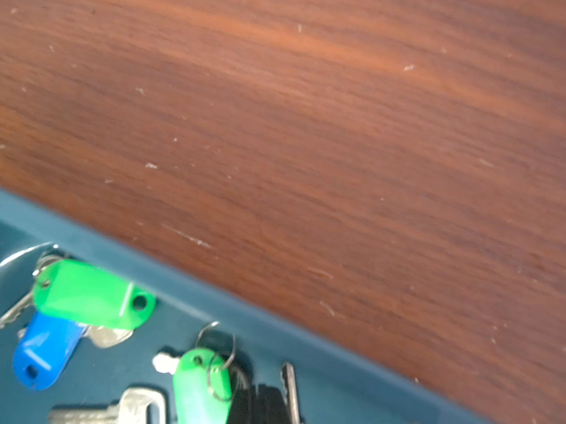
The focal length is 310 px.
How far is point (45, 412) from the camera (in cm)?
13.4
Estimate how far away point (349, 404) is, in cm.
11.9
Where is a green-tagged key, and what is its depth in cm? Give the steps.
Location: (83, 294)
Opposite edges: (35, 281), (153, 309)
Size in the image = sqrt((153 - 35)^2 + (309 - 281)^2) = 121 px
True size ≈ 5.0 cm
Distance from the camera = focal length * true size / size in the image = 310 * 5.0 / 121 = 12.8 cm
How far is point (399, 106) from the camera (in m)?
0.130
